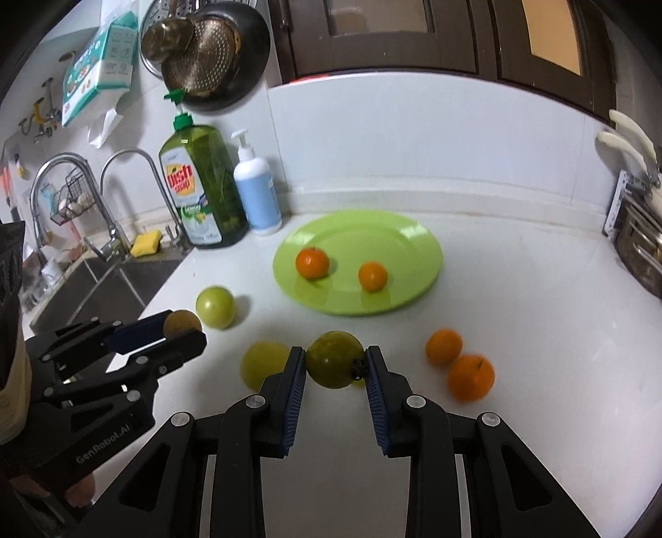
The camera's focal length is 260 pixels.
Guess how far the dark green fruit at <334, 359> is from the lens.
(A) 0.110 m
(B) 0.182 m
-> (A) 0.110 m
Tell me how far into the scene the spot at pixel <425, 389> sits, measured from the camera.
(A) 0.200 m
(B) 0.424 m
-> (A) 0.200 m
Which is farther away in this picture, the spot at pixel <303, 464> or the spot at pixel <534, 212>?
(A) the spot at pixel <303, 464>
(B) the spot at pixel <534, 212>
-> (B) the spot at pixel <534, 212>
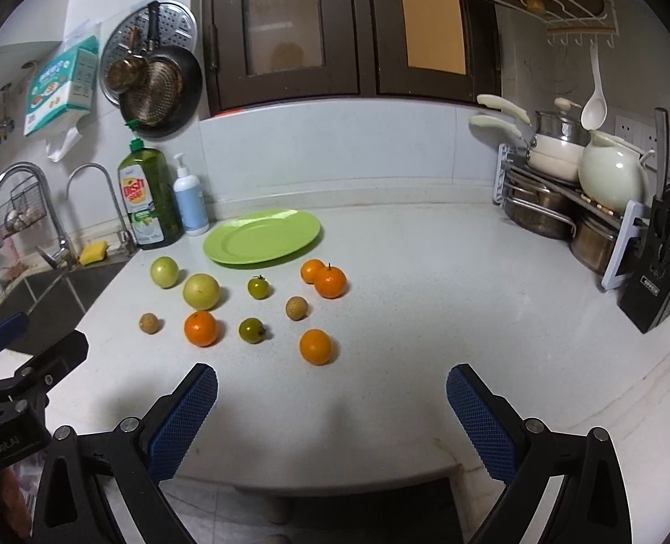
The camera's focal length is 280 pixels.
Guess how far the bare green plate at <262, 238> is from the lens.
(A) 0.516 m
(B) 0.235 m
(C) 2.475 m
(D) 1.130 m
-> (A) 0.516 m
Tell me how far into the scene the spot at pixel <476, 103> sits, measured from the camera.
(A) 0.355 m
(B) 0.944 m
(C) 0.217 m
(D) 0.579 m
-> (D) 0.579 m
Which is farther away in this picture, the spot at pixel <391, 122> or the spot at pixel <110, 415>?
(A) the spot at pixel <110, 415>
(B) the spot at pixel <391, 122>
-> (B) the spot at pixel <391, 122>
